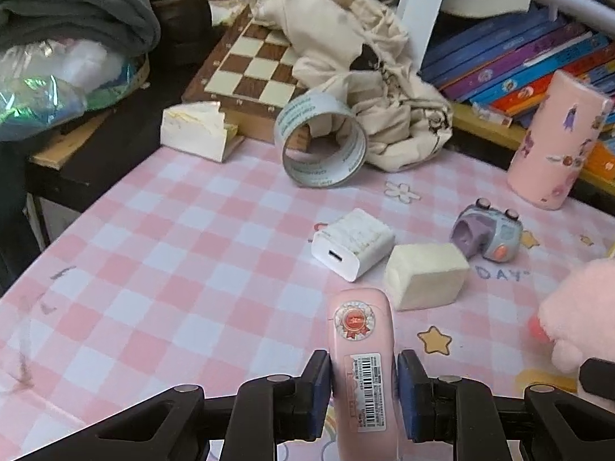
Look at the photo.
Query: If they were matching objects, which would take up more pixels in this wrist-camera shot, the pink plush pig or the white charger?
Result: The pink plush pig
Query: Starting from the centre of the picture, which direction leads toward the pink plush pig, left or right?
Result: Right
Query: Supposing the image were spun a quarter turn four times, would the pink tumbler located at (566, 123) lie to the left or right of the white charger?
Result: Right
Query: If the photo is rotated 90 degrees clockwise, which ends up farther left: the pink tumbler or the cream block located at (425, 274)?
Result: The cream block
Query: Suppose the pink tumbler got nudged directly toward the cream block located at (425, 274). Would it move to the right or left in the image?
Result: Left
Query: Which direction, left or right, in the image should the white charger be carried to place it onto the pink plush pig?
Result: Right
